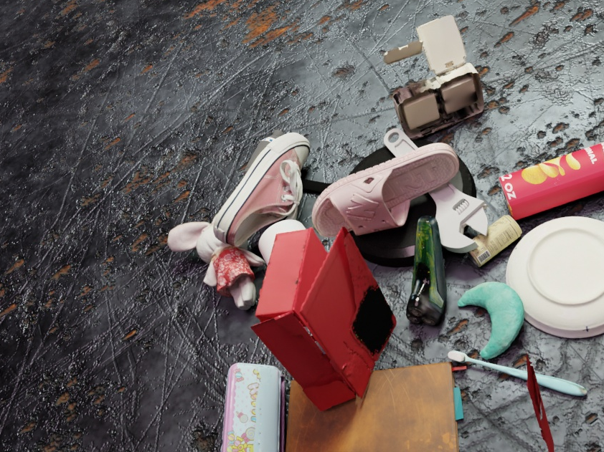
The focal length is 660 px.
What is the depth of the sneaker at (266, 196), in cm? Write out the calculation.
Edge pixels: (303, 136), (236, 246)
Actual span across the line of sight ≈ 20.9 cm
Span in the image = √((303 − 236)² + (246 − 136)²) = 129 px
Depth = focal length × actual span ÷ span in the image = 660 × 20.9 ÷ 129 = 106.9 cm
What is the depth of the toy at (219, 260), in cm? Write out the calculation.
Edge pixels: (169, 231), (256, 296)
Actual span across the line of sight ≈ 17.5 cm
Span in the image = √((256 − 169)² + (296 − 231)²) = 109 px
Depth = focal length × actual span ÷ span in the image = 660 × 17.5 ÷ 109 = 106.0 cm
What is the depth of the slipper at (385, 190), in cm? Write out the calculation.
Edge pixels: (313, 226), (458, 164)
Actual span across the line of sight ≈ 23.0 cm
Span in the image = √((458 − 313)² + (226 − 164)²) = 158 px
Depth = focal length × actual span ÷ span in the image = 660 × 23.0 ÷ 158 = 96.1 cm
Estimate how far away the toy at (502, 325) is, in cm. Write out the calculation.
Edge pixels: (477, 285), (506, 350)
Actual span across the line of sight ≈ 9.7 cm
Span in the image = √((506 − 477)² + (350 − 285)²) = 71 px
Depth = focal length × actual span ÷ span in the image = 660 × 9.7 ÷ 71 = 90.2 cm
